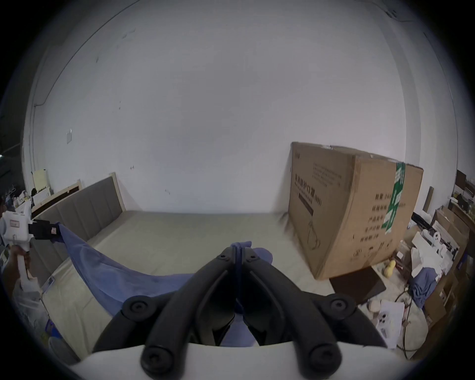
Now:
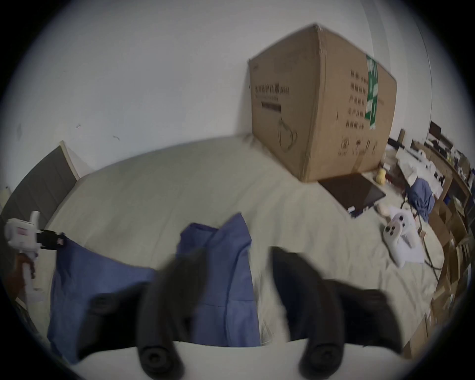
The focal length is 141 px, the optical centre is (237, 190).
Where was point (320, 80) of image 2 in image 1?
[345, 215]
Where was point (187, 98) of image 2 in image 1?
[235, 175]
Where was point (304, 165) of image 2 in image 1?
[319, 268]
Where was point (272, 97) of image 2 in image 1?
[308, 197]
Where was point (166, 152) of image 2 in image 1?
[211, 220]
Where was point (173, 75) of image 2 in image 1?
[225, 152]
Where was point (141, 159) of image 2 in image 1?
[188, 220]
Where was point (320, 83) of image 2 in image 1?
[344, 217]
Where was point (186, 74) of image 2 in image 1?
[236, 153]
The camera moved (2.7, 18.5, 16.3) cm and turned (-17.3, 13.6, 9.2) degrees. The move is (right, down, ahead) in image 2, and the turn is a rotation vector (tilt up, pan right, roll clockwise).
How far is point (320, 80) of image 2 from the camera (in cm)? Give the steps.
In image 1: (345, 215)
Lens distortion: too large to triangulate
Estimated depth ≈ 23.3 cm
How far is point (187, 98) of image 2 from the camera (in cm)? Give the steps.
In image 1: (235, 175)
Lens distortion: too large to triangulate
Estimated depth ≈ 68.0 cm
